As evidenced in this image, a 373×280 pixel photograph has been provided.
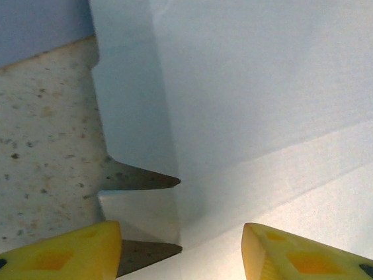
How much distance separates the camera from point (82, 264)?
0.203 ft

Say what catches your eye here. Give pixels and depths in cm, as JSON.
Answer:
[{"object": "box", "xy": [264, 83], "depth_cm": 14.5}]

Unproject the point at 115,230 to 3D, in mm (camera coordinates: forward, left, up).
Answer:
(85, 24, -30)

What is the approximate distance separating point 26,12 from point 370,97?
23.6 centimetres

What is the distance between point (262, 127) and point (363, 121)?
0.112 m

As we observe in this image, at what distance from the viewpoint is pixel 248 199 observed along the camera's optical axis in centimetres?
14.3

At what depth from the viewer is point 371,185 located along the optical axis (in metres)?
0.223

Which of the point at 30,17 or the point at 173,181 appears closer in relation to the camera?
the point at 30,17

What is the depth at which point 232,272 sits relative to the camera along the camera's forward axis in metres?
0.142

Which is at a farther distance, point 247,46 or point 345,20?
point 345,20

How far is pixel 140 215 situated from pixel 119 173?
0.87 inches

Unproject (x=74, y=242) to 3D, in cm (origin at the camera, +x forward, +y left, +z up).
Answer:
(7.2, 3.2, -2.9)

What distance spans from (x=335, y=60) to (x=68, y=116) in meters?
0.174

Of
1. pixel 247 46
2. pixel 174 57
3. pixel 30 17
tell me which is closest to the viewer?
pixel 30 17

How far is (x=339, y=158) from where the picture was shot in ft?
0.624

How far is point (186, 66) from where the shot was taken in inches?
4.68

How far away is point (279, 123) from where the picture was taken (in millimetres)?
153

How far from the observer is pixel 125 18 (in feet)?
0.336
